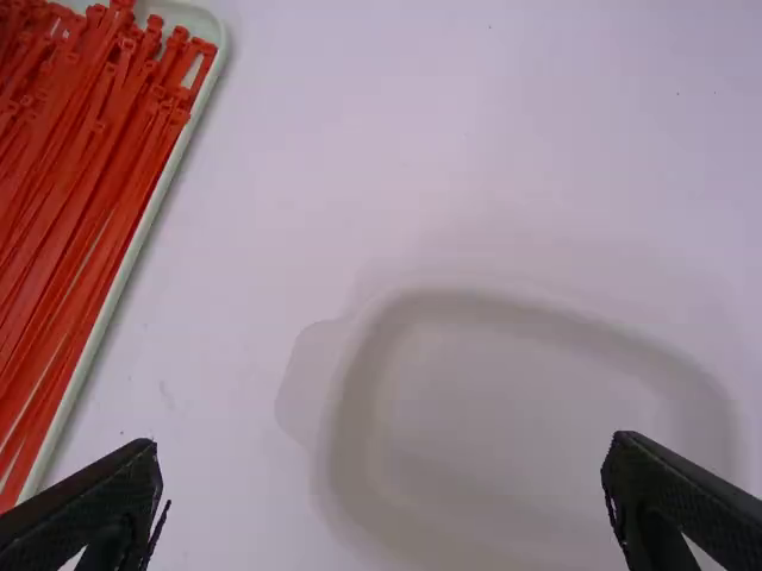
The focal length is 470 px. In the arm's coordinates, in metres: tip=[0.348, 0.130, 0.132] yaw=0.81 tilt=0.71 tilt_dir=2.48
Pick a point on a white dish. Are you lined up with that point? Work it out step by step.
White dish: pixel (199, 20)
Going straight down, the gripper lands at: (413, 430)
Error right in the image: about -0.145 m
Error up in the image: about 0.279 m
Image right, in the arm's axes = (cos(yaw), sin(yaw)) = (cos(0.81), sin(0.81)) = (0.689, 0.724)
Image up, in the arm's axes = (-sin(yaw), cos(yaw)) = (-0.724, 0.689)
Move = error right * image right + error up * image up = -0.145 * (0.689, 0.724) + 0.279 * (-0.724, 0.689) = (-0.302, 0.087) m
Goal = tip + move = (0.348, 0.130) + (-0.302, 0.087) = (0.046, 0.217) m
Distance to move = sqrt((-0.302)^2 + 0.087^2) = 0.314 m
Lined up (within 0.02 m)? 0.314 >= 0.02, so no
